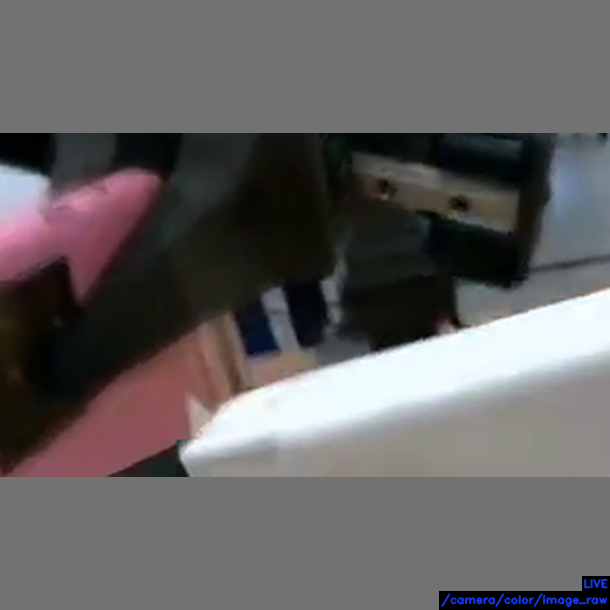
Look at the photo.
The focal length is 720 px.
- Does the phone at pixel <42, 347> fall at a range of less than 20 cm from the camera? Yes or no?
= yes
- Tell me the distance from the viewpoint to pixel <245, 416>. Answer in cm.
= 9.1
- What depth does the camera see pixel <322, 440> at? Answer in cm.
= 8.2
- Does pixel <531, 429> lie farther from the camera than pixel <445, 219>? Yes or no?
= no
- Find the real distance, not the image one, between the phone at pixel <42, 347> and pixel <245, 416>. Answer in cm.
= 8.1
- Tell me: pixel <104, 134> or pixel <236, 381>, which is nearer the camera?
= pixel <104, 134>
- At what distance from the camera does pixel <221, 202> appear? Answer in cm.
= 17.7
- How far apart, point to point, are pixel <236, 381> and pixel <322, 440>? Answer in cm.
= 42.1
